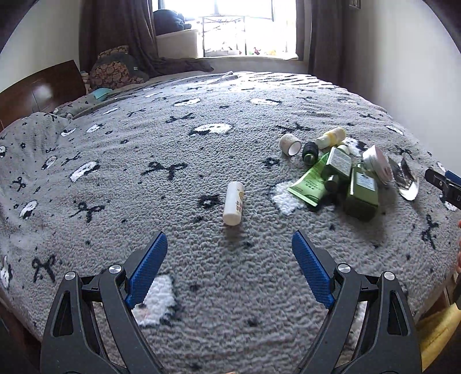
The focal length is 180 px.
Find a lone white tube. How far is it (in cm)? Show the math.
Pixel: (234, 202)
Opposite edges: (224, 202), (242, 204)
Size in the image = √((242 − 224)² + (204 − 202)²) = 18 px
Real size ≈ 1.9 cm
Depth = focal length × real size / size in the image = 180 × 1.9 / 18 = 19.0 cm
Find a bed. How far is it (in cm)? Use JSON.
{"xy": [201, 287], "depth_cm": 14.1}
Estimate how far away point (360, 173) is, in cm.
20.6
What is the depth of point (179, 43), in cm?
113.5
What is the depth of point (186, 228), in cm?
19.1
